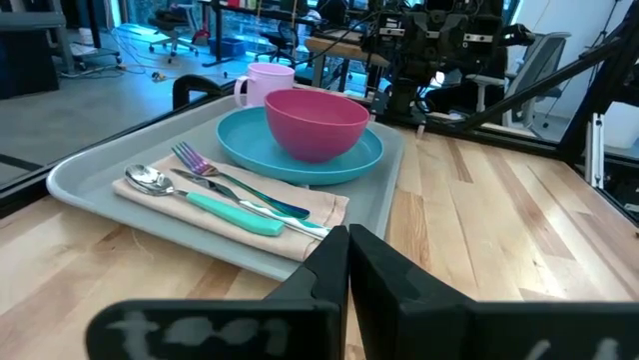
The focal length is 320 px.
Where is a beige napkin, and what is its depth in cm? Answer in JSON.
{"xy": [294, 245], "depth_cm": 31.1}
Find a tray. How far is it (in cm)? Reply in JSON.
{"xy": [81, 178], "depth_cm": 34.8}
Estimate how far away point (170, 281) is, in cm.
26.6
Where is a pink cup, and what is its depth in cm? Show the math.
Location: (270, 78)
Edge pixels: (236, 85), (293, 85)
Size in pixels = 293 - 236 = 57 px
Actual size ≈ 10.8 cm
Depth = focal length × actual size / size in pixels = 320 × 10.8 / 57 = 60.6 cm
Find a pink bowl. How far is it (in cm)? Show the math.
Location: (316, 124)
Edge pixels: (267, 115), (359, 138)
Size in pixels = √((359 - 267)² + (138 - 115)²) = 95 px
Actual size ≈ 12.8 cm
Depth = focal length × actual size / size in pixels = 320 × 12.8 / 95 = 43.1 cm
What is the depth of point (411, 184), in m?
0.49
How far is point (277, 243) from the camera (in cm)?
30.8
